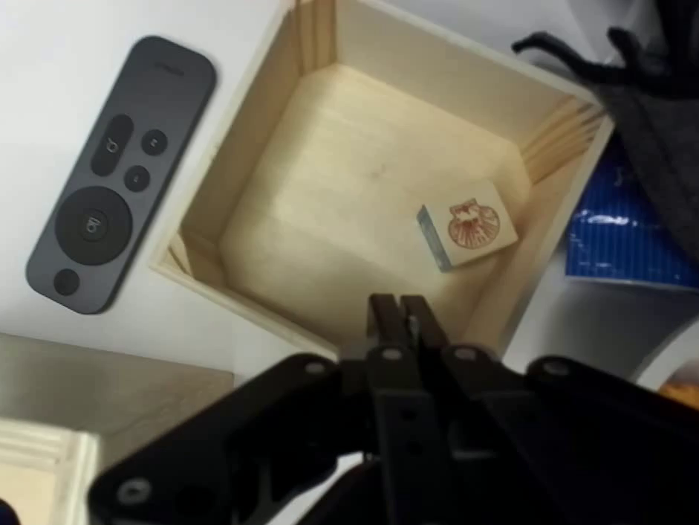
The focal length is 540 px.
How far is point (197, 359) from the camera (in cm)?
26.1
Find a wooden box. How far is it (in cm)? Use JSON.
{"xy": [388, 114], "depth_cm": 26.2}
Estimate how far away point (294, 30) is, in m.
0.22
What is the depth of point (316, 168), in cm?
26.2
